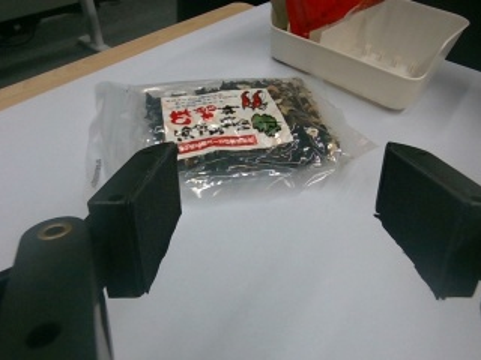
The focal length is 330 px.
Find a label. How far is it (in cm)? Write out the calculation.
Position in the image: (229, 120)
Endpoints: (166, 129), (282, 114)
Apparent size = sqrt((282 - 166)**2 + (129 - 114)**2) = 117 px
Actual size ~ 11.9 cm
Depth = focal length * actual size / apparent size = 330 * 11.9 / 117 = 33.6 cm
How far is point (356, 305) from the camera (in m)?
0.238
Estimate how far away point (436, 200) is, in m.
0.081
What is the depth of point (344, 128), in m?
0.362
